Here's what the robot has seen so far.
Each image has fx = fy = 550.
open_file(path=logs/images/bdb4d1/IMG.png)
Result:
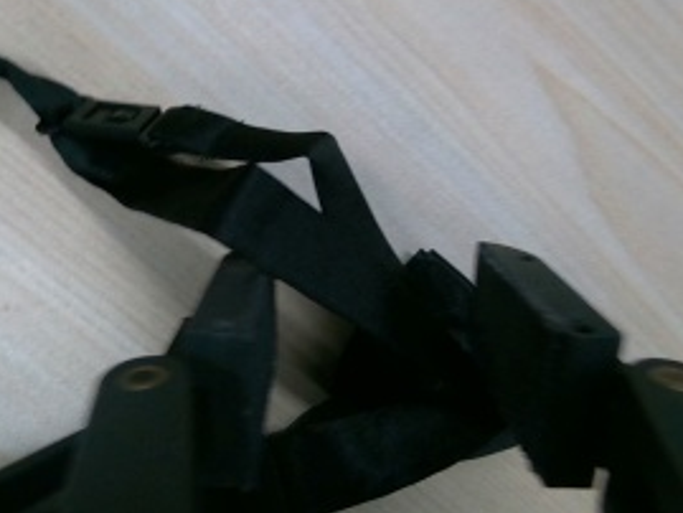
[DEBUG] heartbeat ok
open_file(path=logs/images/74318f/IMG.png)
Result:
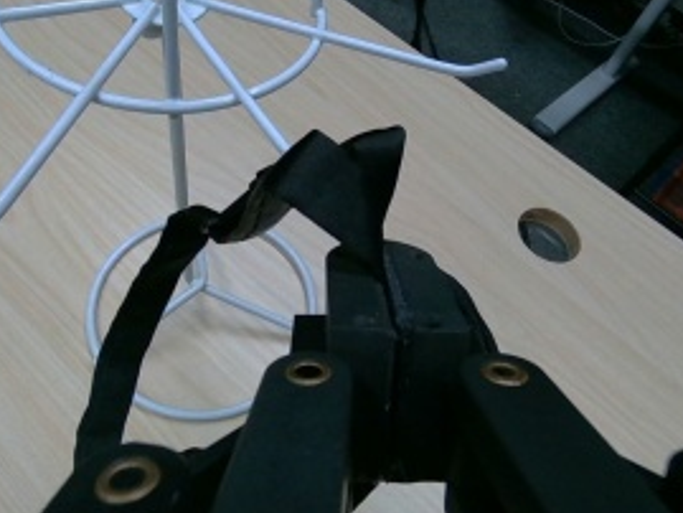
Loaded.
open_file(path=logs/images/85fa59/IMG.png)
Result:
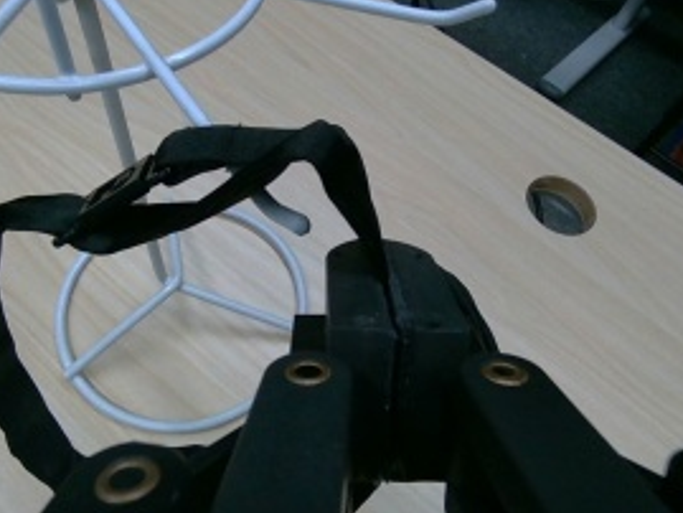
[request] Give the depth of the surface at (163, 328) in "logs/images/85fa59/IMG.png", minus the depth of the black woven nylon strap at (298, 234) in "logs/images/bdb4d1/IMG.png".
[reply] 21.4 cm
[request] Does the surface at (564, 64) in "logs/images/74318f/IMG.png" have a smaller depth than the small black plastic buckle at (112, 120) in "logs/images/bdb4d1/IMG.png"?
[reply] no
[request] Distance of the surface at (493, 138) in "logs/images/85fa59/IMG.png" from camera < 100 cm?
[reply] yes
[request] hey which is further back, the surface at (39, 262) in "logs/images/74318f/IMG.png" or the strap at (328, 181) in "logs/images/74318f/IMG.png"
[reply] the surface at (39, 262) in "logs/images/74318f/IMG.png"
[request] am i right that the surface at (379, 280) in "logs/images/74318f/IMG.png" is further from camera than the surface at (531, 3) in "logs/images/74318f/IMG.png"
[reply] no
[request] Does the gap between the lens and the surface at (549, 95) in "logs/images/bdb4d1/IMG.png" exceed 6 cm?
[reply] yes
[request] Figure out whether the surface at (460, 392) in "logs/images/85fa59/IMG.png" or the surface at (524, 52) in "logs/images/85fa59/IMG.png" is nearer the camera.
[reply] the surface at (460, 392) in "logs/images/85fa59/IMG.png"
